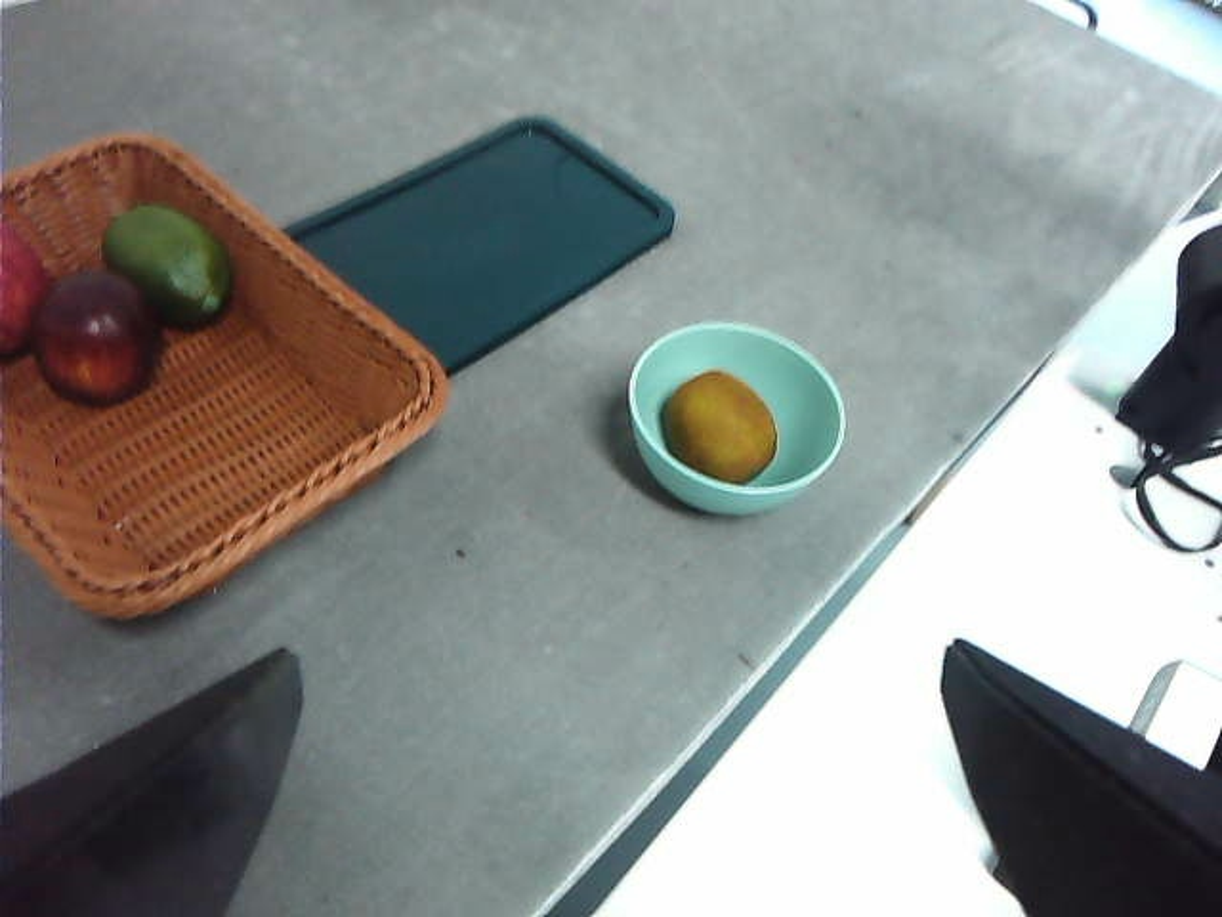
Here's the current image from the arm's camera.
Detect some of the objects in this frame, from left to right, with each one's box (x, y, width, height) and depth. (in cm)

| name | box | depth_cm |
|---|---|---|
| brown wicker basket | [0, 136, 449, 481] | 47.7 |
| dark red fruit | [0, 224, 50, 131] | 45.2 |
| brown round fruit | [32, 271, 128, 134] | 43.5 |
| green avocado | [103, 204, 128, 123] | 47.3 |
| dark green tray | [288, 118, 386, 253] | 59.5 |
| mint green bowl | [628, 323, 218, 193] | 50.4 |
| brown round fruit | [663, 371, 114, 112] | 47.9 |

